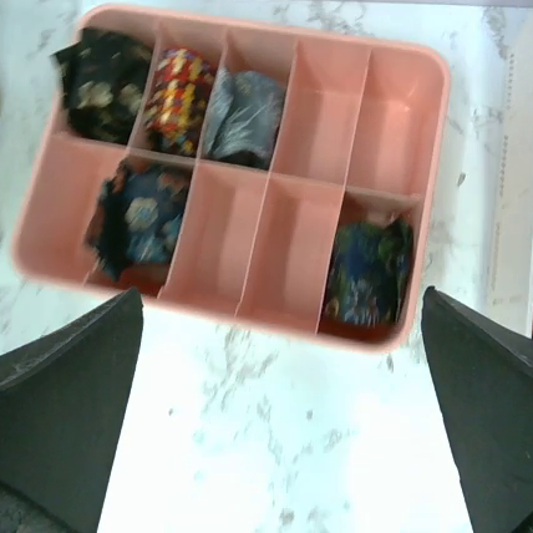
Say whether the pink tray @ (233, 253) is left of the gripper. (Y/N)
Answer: Y.
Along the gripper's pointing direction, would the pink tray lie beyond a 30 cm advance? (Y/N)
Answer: N.
